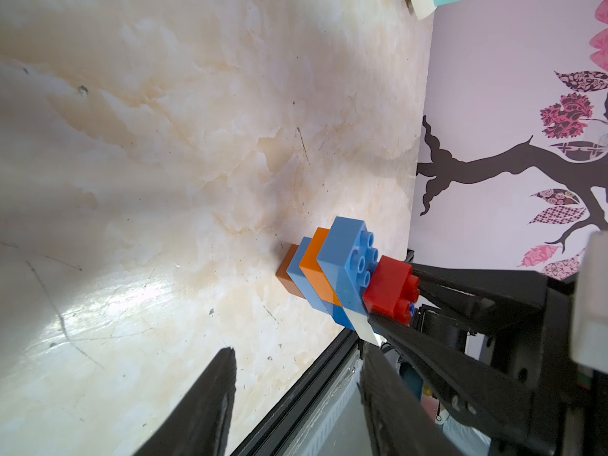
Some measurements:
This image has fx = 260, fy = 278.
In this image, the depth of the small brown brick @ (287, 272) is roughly 19 cm.
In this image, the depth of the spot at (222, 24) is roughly 13 cm.
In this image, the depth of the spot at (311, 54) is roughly 21 cm.
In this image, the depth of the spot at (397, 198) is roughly 51 cm.
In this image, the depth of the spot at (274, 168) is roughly 19 cm.
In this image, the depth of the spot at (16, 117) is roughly 8 cm.
